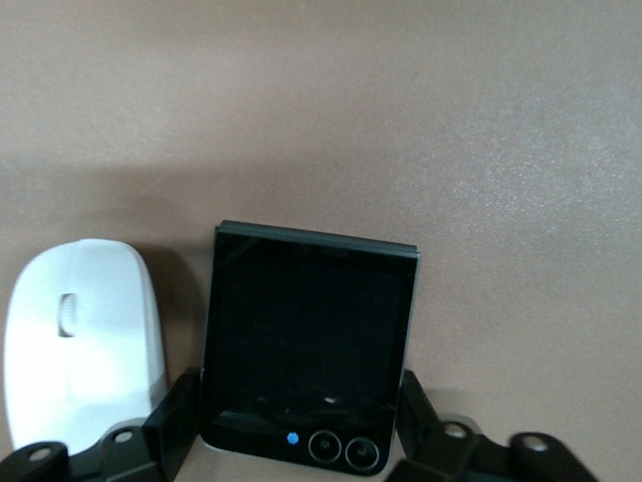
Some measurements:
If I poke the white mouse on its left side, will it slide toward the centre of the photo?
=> yes
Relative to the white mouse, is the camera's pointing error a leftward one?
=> no
